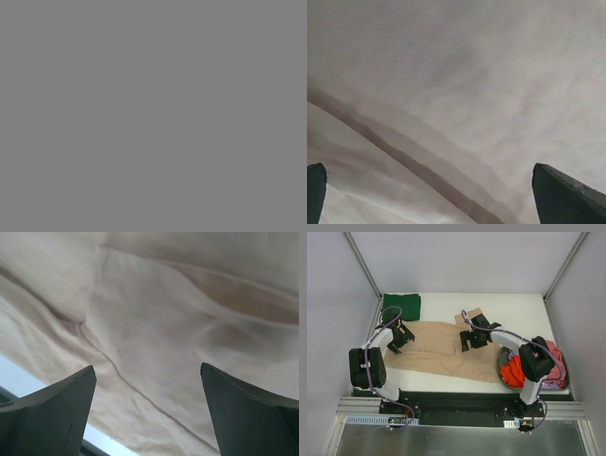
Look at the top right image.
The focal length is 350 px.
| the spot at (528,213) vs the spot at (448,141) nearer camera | The spot at (448,141) |
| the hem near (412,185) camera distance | 20.3 centimeters |
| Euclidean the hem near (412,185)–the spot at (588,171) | 12.2 centimeters |
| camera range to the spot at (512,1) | 16.4 centimeters |
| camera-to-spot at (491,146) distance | 20.5 centimeters |
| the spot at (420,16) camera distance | 15.6 centimeters |
